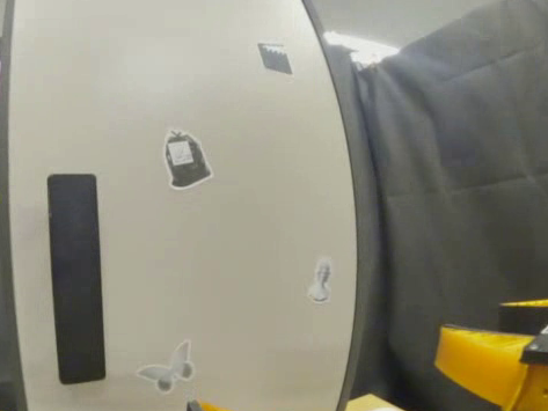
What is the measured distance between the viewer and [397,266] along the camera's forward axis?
1.288 meters

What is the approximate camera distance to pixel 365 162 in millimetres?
1417

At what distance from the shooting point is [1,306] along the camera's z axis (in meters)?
0.712

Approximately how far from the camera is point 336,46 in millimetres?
1531

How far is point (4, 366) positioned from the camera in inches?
26.54

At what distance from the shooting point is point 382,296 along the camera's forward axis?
129.6cm

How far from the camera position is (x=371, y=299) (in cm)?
128.3

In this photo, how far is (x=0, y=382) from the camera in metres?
0.658

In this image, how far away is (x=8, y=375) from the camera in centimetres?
67.5
